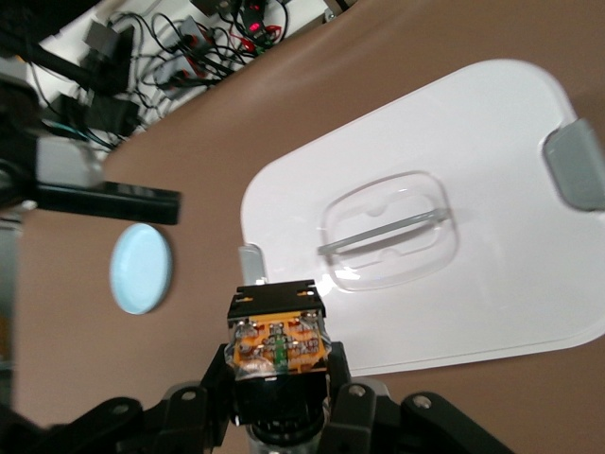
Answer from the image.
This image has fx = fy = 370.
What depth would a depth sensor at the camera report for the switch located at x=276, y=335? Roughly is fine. 13 centimeters
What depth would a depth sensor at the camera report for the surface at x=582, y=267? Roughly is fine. 25 centimeters
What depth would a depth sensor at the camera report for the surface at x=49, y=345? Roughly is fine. 90 centimeters
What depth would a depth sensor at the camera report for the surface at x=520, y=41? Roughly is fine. 43 centimeters
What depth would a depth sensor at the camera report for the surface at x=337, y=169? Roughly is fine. 36 centimeters
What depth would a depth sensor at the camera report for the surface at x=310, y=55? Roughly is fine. 59 centimeters
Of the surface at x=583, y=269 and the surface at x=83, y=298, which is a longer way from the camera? the surface at x=83, y=298
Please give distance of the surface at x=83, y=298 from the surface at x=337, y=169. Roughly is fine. 76 centimeters
